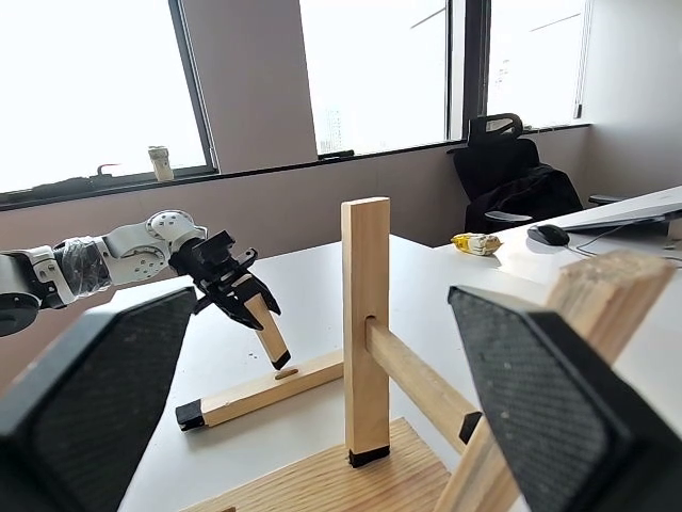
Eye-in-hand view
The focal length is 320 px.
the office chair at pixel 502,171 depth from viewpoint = 1.6 m
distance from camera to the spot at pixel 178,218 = 0.4 m
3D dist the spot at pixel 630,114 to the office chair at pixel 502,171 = 0.9 m
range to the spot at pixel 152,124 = 1.4 m
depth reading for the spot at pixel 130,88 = 1.3 m
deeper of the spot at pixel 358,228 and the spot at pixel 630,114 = the spot at pixel 630,114
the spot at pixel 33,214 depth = 1.2 m
